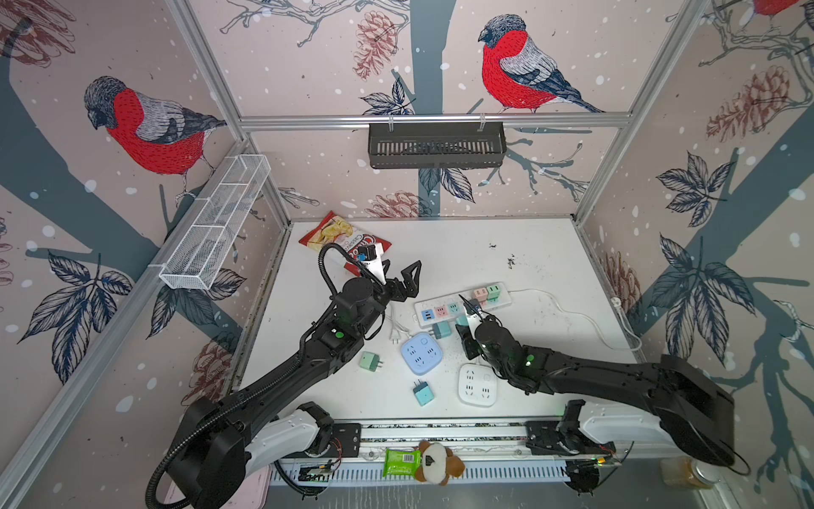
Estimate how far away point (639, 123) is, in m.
0.932
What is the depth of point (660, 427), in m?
0.471
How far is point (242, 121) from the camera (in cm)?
93.8
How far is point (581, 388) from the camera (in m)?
0.536
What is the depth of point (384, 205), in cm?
123.5
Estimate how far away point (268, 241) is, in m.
1.190
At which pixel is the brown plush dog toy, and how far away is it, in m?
(439, 463), 0.689 m
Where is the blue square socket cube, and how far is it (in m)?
(422, 353), 0.863 m
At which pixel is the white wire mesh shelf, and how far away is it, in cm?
(195, 265), 70.6 cm
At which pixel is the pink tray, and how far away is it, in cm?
(254, 492), 66.6 cm
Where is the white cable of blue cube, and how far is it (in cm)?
(392, 321), 94.8 cm
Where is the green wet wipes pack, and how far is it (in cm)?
(398, 463), 70.5 cm
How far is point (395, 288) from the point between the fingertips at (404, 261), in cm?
10.9
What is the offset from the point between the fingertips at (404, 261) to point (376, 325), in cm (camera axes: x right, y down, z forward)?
-5.6, 13.1, -10.5
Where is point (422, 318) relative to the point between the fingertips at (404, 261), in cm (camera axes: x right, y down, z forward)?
4.7, 17.9, 16.6
